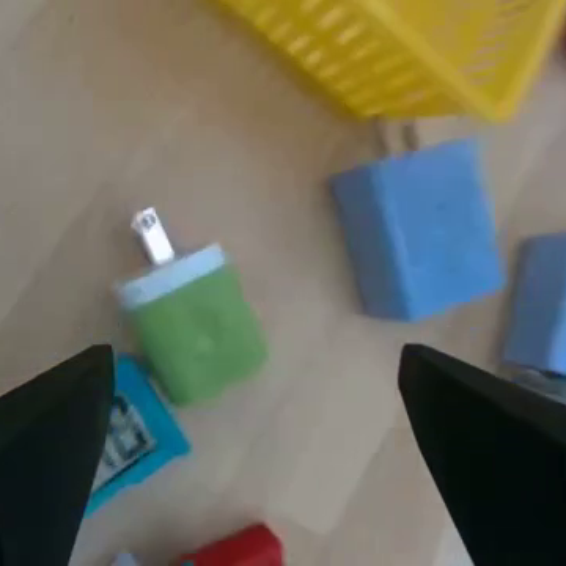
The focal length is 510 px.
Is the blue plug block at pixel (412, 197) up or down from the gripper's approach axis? up
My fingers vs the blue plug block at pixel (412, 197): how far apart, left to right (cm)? right 5.4 cm
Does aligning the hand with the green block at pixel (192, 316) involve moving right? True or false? false
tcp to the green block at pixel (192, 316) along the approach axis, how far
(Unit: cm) 4.3 cm
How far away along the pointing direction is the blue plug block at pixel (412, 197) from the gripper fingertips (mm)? 72 mm
